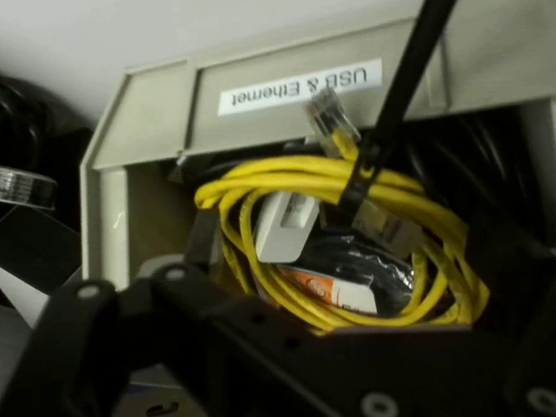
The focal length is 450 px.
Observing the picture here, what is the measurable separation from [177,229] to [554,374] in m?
0.236

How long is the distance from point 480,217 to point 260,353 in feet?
0.341

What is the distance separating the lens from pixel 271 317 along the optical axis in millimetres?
90

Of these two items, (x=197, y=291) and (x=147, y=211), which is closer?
(x=197, y=291)

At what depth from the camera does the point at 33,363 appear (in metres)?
0.084

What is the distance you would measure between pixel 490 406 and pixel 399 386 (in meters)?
0.015

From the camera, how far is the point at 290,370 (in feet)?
0.247

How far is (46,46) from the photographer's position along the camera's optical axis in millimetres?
264

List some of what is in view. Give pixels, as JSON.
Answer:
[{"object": "coiled yellow cable", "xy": [276, 177]}]

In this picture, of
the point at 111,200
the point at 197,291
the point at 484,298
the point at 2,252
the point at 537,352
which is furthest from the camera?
the point at 2,252

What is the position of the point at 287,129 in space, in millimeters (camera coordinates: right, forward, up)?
(4, 196, 34)

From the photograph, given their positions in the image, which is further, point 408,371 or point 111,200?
point 111,200

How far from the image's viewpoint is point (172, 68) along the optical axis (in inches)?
9.96

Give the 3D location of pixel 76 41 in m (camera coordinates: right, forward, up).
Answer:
(-0.116, 0.259, 0.096)

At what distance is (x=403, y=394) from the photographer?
0.077m

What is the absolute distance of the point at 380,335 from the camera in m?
0.094

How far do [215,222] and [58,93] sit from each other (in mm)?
225

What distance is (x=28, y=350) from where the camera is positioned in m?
0.087
